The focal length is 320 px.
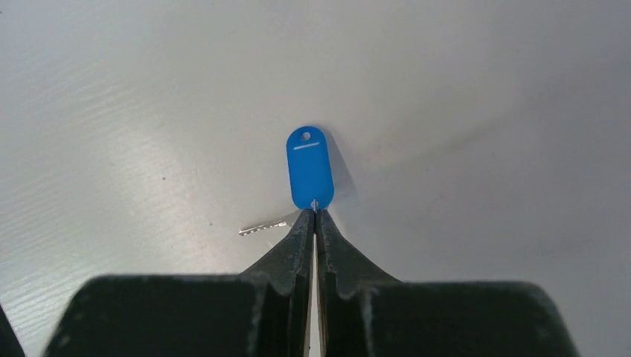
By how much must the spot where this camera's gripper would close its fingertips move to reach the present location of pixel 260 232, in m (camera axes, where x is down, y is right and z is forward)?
(0.013, -0.031, 0.032)

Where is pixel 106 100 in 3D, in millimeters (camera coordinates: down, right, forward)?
(-45, -121, 182)

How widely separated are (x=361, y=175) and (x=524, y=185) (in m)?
0.09

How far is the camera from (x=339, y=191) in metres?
0.18

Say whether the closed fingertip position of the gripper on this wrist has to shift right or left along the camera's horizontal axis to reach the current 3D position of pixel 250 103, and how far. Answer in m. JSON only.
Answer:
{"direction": "left", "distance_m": 0.036}

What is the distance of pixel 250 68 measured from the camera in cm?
17.9

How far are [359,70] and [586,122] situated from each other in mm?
130

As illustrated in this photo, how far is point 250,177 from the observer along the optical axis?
7.13 inches

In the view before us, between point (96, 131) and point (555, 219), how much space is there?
26.6cm

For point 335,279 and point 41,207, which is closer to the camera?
point 335,279

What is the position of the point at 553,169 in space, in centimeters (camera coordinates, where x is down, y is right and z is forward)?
(-0.5, 13.1, 17.7)

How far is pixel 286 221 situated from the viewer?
0.18 meters

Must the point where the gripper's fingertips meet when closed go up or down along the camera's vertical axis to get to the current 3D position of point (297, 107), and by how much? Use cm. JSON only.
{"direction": "up", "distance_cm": 5.7}

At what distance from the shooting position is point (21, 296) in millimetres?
186

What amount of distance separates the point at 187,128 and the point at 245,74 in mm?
45

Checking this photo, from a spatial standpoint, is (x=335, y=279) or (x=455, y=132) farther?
(x=455, y=132)

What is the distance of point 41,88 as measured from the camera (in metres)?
0.18

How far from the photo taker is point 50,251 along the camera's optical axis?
18.5cm

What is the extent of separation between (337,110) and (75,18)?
159 millimetres

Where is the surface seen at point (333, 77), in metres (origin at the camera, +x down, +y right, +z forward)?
(-0.056, 0.009, 0.178)

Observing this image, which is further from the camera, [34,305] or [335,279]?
[34,305]

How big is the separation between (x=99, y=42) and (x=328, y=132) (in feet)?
0.46

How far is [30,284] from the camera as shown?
18.6 centimetres

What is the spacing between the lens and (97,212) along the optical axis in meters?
0.18

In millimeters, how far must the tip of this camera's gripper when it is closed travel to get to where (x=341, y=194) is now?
35
